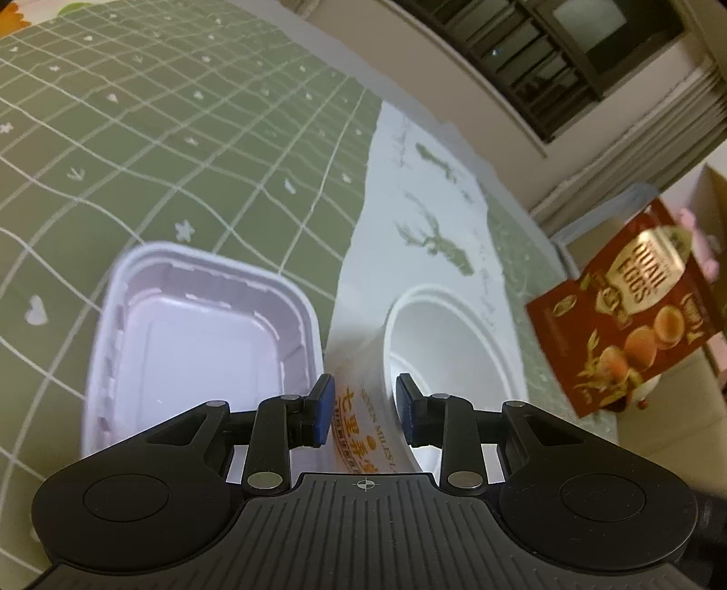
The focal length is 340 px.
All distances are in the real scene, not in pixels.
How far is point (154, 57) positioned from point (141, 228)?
268 millimetres

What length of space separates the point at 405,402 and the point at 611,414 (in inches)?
34.31

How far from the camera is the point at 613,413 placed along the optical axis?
673 mm

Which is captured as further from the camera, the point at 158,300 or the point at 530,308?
the point at 530,308

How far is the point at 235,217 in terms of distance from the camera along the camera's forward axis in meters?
0.237

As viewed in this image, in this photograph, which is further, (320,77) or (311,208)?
(320,77)

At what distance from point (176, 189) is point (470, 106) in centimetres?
193.9

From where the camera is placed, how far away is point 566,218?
5.873 feet

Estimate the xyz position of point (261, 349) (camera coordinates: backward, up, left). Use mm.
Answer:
(-197, -30, 62)

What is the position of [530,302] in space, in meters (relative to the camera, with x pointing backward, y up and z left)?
(-0.614, -0.005, -0.327)

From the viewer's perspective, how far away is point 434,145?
714 millimetres

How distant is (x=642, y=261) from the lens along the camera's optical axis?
1.465 feet

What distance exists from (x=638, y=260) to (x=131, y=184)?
694 millimetres

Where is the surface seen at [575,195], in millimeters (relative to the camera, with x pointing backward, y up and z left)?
(-1697, 628, -1273)

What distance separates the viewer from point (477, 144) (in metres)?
1.808

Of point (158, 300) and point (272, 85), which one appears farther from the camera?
point (272, 85)

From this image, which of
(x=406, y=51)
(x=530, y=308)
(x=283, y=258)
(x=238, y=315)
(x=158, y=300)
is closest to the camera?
(x=158, y=300)

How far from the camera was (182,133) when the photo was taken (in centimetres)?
24.0

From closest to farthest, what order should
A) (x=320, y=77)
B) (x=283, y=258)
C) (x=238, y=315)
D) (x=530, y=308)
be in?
(x=238, y=315) < (x=283, y=258) < (x=320, y=77) < (x=530, y=308)

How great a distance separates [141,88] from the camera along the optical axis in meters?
0.228

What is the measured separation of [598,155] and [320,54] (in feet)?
5.988

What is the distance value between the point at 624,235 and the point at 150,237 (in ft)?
2.213

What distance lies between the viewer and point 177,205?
0.206 m
